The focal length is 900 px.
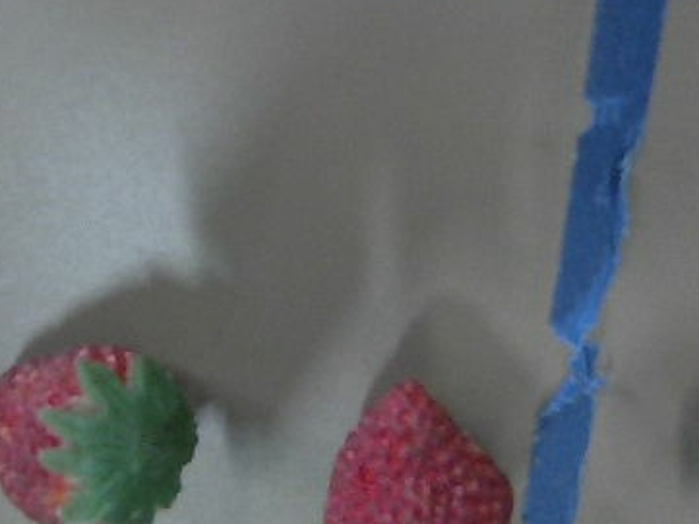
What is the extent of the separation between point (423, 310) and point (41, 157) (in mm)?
69

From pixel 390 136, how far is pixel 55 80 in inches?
2.13

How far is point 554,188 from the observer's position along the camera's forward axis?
14.3 cm

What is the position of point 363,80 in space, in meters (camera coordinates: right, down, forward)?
(0.002, -0.028, 0.139)

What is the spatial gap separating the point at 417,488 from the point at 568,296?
0.041 metres

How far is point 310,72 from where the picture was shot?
139mm

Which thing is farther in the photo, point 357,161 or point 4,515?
point 4,515

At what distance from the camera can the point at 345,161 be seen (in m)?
0.144

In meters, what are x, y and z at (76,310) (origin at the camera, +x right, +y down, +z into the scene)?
(-0.048, 0.009, 0.158)

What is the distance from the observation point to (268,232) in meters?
0.150

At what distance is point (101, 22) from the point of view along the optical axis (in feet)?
0.452

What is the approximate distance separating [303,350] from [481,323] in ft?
0.102

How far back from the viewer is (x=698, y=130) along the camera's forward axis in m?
0.138

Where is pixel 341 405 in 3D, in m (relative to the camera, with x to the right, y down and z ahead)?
(-0.001, 0.026, 0.162)

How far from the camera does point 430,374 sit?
158 millimetres

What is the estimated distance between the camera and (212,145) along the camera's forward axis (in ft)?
0.473

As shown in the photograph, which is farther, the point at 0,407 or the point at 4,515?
the point at 4,515

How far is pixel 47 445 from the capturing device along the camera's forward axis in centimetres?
13.6

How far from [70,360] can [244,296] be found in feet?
0.101

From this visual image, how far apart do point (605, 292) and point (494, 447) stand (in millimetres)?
35
